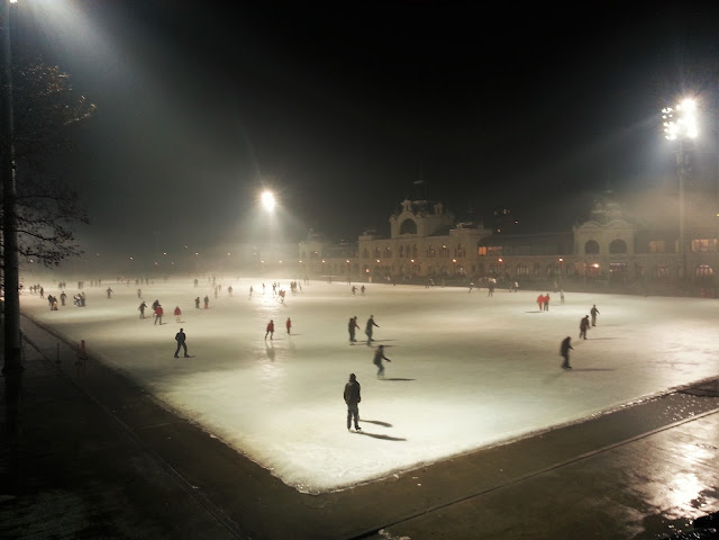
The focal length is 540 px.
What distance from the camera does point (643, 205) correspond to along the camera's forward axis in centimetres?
6525

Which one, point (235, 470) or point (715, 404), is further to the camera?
point (715, 404)

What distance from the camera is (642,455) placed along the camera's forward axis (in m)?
9.13

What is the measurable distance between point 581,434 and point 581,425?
0.63 metres

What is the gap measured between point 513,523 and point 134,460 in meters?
6.20

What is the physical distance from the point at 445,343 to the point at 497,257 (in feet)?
177

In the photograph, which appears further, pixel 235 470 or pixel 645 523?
pixel 235 470

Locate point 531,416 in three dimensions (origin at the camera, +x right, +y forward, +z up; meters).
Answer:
(3.72, 11.57, -3.16)

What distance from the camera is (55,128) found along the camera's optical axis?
10.4 m

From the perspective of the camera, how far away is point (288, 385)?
14.8 metres

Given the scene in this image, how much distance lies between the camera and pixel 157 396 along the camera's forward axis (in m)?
13.7

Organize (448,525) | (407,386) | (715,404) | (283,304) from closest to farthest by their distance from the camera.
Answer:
1. (448,525)
2. (715,404)
3. (407,386)
4. (283,304)

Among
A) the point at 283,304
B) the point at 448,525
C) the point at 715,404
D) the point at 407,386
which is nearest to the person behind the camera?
the point at 448,525

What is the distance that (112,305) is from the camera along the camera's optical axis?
4231cm

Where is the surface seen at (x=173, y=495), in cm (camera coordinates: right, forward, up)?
(-269, 776, -326)

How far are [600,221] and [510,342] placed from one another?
47.4 meters

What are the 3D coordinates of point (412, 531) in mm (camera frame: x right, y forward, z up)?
(667, 6711, -3267)

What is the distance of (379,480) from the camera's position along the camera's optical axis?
8305 millimetres

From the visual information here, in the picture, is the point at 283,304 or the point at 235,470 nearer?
the point at 235,470

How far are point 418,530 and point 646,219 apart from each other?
65.5 metres

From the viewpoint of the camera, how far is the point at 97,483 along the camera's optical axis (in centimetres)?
817

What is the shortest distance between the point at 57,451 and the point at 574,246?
62559 millimetres

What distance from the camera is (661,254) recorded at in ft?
178
